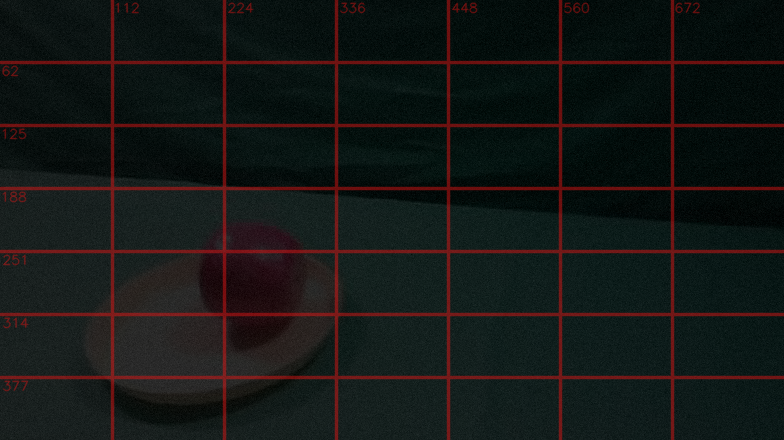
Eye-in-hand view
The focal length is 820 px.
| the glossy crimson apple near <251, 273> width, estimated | 0.07 meters. |
